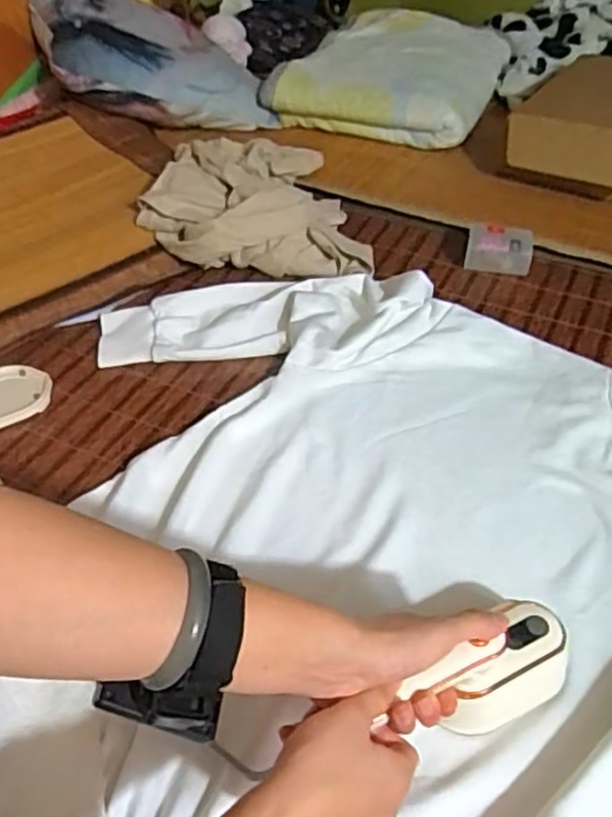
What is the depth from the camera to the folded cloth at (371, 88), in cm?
124.6
